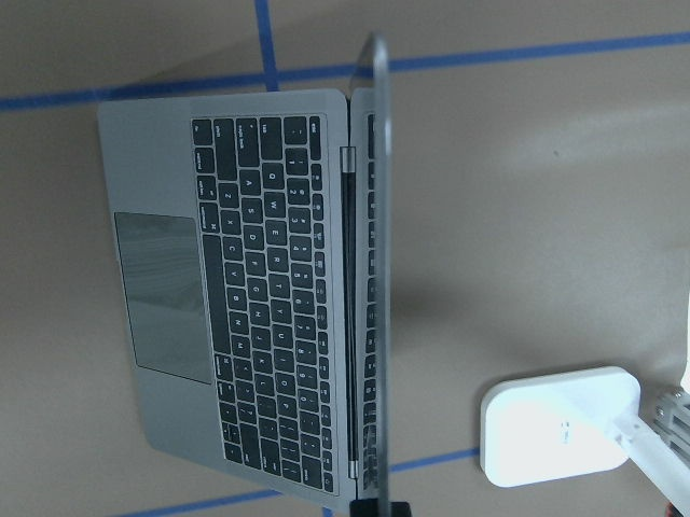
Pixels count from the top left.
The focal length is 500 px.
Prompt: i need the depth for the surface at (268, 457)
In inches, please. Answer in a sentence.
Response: The surface at (268, 457) sits 15.2 in from the camera.

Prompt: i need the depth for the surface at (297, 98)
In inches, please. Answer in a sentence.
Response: The surface at (297, 98) sits 11.6 in from the camera.

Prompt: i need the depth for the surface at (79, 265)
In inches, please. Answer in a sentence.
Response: The surface at (79, 265) sits 16.5 in from the camera.

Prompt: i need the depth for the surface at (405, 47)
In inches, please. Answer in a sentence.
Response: The surface at (405, 47) sits 16.2 in from the camera.

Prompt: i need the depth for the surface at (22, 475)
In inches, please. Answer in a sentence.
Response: The surface at (22, 475) sits 18.2 in from the camera.

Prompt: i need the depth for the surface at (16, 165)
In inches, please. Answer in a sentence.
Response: The surface at (16, 165) sits 15.5 in from the camera.

